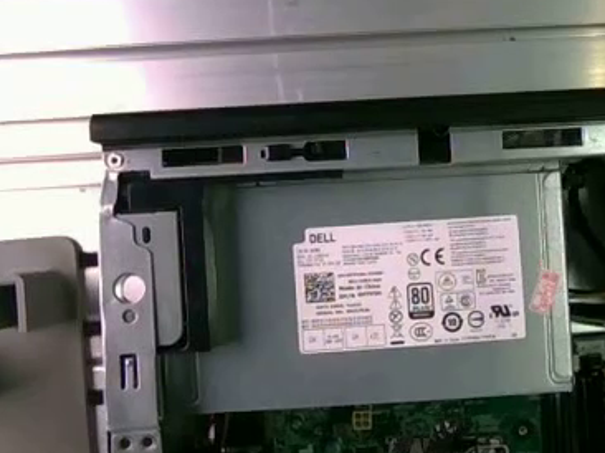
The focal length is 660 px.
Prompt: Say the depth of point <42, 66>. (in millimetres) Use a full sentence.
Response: Point <42, 66> is at a depth of 400 millimetres.

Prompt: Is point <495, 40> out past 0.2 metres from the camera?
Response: yes

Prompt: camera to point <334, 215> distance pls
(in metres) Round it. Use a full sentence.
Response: In this image, the depth of point <334, 215> is roughly 0.22 metres.

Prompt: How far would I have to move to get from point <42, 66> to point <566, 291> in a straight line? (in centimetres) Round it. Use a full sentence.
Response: In the real scene, point <42, 66> and point <566, 291> are separated by 32 centimetres, point to point.

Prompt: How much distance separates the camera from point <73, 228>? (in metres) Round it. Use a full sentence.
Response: Point <73, 228> lies at roughly 0.40 metres from the camera.

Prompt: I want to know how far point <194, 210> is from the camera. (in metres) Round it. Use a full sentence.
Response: Measured from the camera, point <194, 210> is 0.22 metres away.

